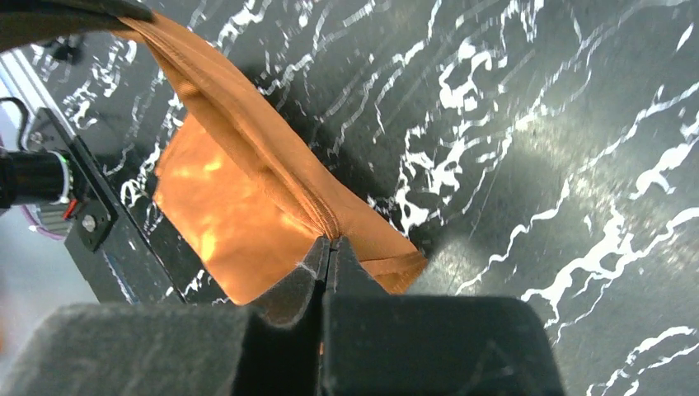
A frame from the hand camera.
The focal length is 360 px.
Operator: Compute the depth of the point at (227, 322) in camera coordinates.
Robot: ~3.2cm
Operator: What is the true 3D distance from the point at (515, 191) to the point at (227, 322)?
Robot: ~22.2cm
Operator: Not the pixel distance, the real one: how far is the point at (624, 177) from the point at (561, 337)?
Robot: ~10.1cm
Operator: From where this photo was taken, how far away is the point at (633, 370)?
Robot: ~20.2cm
